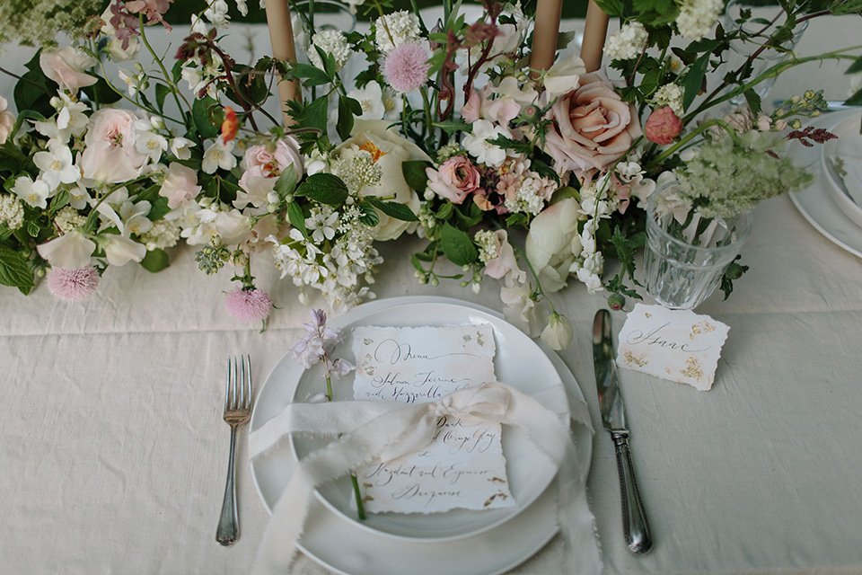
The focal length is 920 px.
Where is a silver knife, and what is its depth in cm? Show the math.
Location: (618, 435)
Edges: (596, 313), (639, 553)
Size in the image = √((639 − 596)² + (553 − 313)²) = 244 px
True size ≈ 21.6 cm
Distance = focal length × true size / size in the image = 920 × 21.6 / 244 = 81.4 cm
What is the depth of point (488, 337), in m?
0.86
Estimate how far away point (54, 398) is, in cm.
84.8
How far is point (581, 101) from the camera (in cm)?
82.4
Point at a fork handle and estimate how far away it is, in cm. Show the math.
Location: (229, 502)
Edges: (226, 545), (233, 427)
Size in the image = √((233 − 226)² + (545 − 427)²) = 118 px
True size ≈ 9.8 cm
Distance = focal length × true size / size in the image = 920 × 9.8 / 118 = 76.4 cm
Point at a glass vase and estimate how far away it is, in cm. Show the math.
Location: (687, 250)
Edges: (678, 183), (681, 308)
Size in the image = √((681 − 678)² + (308 − 183)²) = 125 px
True size ≈ 11.4 cm
Distance = focal length × true size / size in the image = 920 × 11.4 / 125 = 83.9 cm
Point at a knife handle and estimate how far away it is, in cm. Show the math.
Location: (630, 499)
Edges: (619, 431), (641, 553)
Size in the image = √((641 − 619)² + (553 − 431)²) = 124 px
True size ≈ 10.3 cm
Distance = focal length × true size / size in the image = 920 × 10.3 / 124 = 76.4 cm
